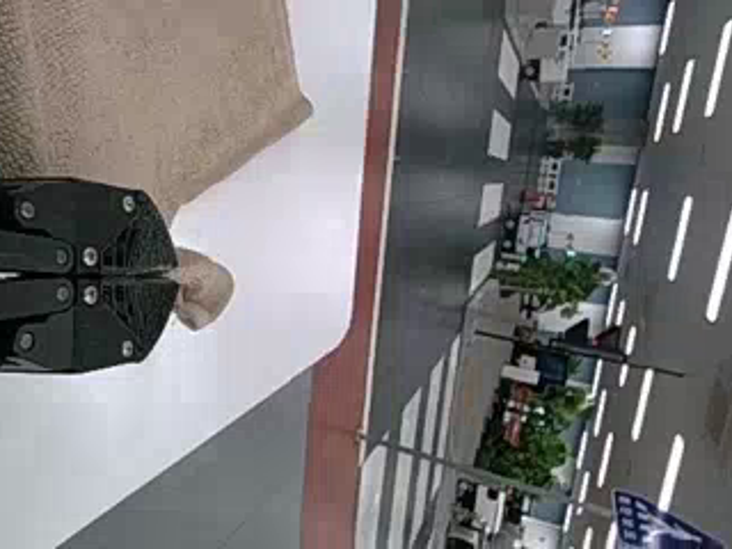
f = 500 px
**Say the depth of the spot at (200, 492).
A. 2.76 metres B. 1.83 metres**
B

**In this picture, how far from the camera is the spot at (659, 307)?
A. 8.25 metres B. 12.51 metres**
A

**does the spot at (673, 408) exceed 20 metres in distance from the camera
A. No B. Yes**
A

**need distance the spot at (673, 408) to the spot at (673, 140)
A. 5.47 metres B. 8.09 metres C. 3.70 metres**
A

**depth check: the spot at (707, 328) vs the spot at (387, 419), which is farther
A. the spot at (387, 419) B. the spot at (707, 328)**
B

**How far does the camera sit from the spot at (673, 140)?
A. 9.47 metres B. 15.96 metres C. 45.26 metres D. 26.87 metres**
A

